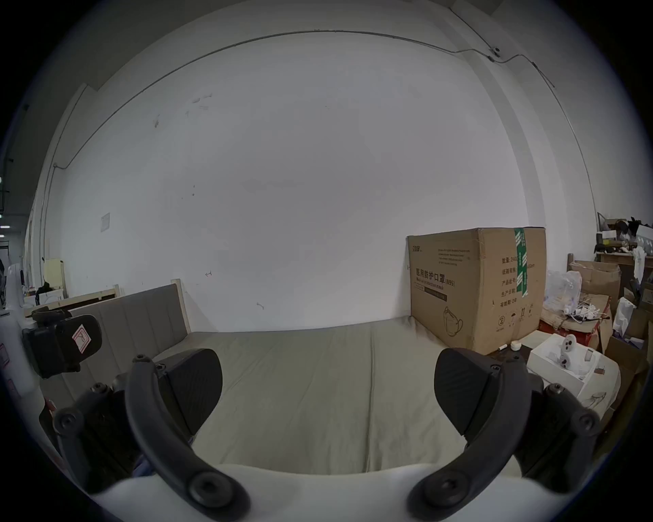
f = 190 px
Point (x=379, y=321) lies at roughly one thousand one hundred eleven millimetres from the camera.
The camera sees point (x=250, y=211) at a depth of one thousand eighty-seven millimetres.
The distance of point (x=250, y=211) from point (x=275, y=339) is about seven hundred fifty-nine millimetres.
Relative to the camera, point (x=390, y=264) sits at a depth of one thousand one hundred twenty-one millimetres.
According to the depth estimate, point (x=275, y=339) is nine hundred eighty-two millimetres from the camera.
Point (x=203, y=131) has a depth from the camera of one thousand thirty-five millimetres.
